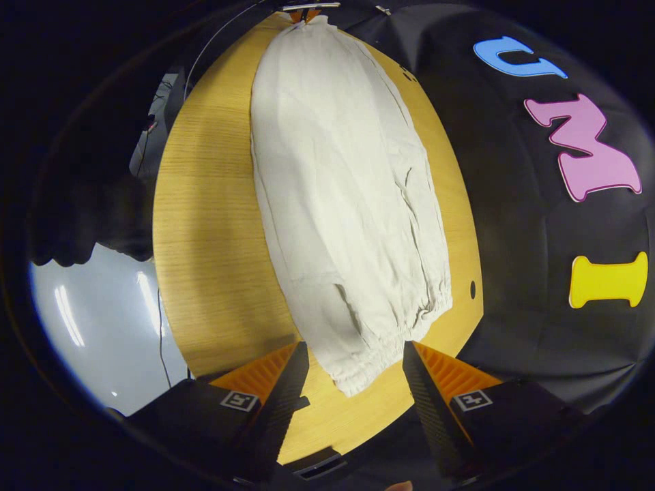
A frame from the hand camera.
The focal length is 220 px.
The camera's distance to the spot at pixel <452, 341> comes out to thirty-seven centimetres.
Looking at the spot at pixel <211, 121> and the spot at pixel <499, 358>, what sits nearer the lens is the spot at pixel <211, 121>.
From the lens, the spot at pixel <376, 116> is about thirty centimetres away.
The spot at pixel <320, 337> and the spot at pixel <216, 224> differ in depth, and the closer of them is the spot at pixel <216, 224>.
The spot at pixel <177, 260> appears at a camera distance of twelve centimetres.
Going straight from the spot at pixel <320, 337> to the spot at pixel <216, 224> covers thirteen centimetres.
